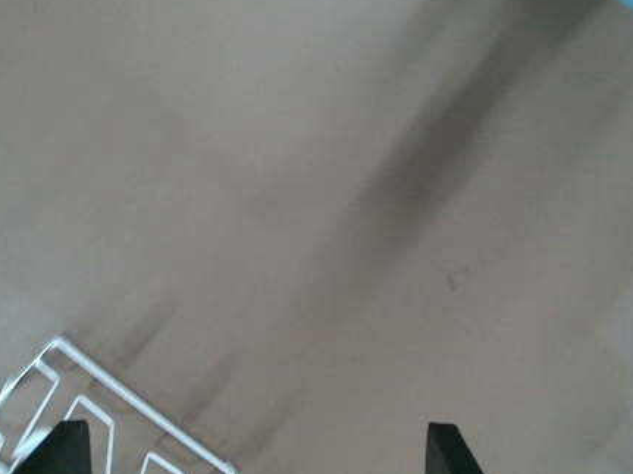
**Question:** How far away from the viewer does pixel <624, 57> sit? Give it in inches. Round it. Don't use digits.
**Answer:** Twenty-five inches.

**Question:** What's the depth to pixel <303, 289>? Give it in inches. Round it. Don't use digits.
**Answer:** Twenty-three inches.

**Question:** I want to know how far pixel <284, 263> is from pixel <184, 259>. Give it in inches. Round it. Don't use digits.
**Answer:** Four inches.

**Question:** Along the viewing direction, how far away is pixel <284, 263>? Give it in inches. Round it. Don't use digits.
**Answer:** Twenty-two inches.

